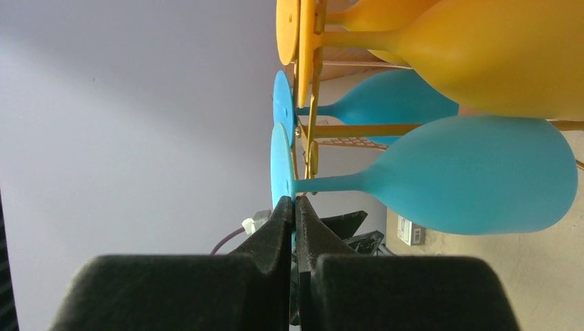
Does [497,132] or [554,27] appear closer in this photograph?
[554,27]

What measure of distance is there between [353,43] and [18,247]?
2.981 ft

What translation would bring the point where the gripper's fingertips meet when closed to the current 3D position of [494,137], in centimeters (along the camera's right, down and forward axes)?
(10.6, -3.3, 0.7)

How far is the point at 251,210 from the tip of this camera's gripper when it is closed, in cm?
63.7

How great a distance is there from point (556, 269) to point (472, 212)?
1.106 feet

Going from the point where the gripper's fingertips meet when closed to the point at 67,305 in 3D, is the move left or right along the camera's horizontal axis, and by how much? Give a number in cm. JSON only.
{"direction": "left", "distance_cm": 2.3}

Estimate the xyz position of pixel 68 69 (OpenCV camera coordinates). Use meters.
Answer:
(-0.504, -0.221, 0.650)

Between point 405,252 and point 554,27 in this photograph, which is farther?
point 405,252

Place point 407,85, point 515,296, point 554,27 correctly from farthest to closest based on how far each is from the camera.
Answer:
1. point 515,296
2. point 407,85
3. point 554,27

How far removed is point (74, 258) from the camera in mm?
719

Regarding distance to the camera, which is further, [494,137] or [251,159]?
[251,159]

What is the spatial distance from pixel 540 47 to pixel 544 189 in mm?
70

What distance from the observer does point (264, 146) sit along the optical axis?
747mm

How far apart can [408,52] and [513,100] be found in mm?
54

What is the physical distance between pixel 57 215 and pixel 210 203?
352 millimetres

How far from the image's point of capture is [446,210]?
15.1 centimetres

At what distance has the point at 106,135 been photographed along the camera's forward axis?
0.685 m

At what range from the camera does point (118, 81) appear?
670 millimetres

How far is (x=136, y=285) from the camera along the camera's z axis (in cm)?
3.2

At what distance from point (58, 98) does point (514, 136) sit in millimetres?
829

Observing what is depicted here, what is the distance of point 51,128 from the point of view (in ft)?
2.177

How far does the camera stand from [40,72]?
64.2 centimetres

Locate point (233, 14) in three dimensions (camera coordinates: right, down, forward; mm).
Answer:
(-147, -358, 685)

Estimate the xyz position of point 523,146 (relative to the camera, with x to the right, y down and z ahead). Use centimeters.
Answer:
(11.8, -1.2, 15.4)

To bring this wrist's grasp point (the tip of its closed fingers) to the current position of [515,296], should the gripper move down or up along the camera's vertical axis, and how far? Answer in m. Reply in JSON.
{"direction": "down", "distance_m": 0.167}

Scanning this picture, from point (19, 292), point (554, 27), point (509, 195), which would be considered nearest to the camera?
point (554, 27)

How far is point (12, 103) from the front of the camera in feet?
2.111
